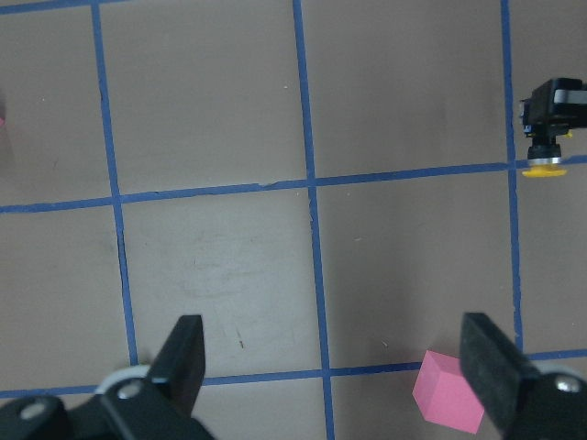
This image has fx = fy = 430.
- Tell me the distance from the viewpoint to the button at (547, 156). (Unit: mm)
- 362 mm
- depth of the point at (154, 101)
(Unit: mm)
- 506 mm
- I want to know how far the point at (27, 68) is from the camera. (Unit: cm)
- 50.5 cm
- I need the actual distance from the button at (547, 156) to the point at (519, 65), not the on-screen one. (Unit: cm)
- 18.9 cm
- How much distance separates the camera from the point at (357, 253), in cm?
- 51.9 cm
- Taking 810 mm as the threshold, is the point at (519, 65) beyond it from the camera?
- no
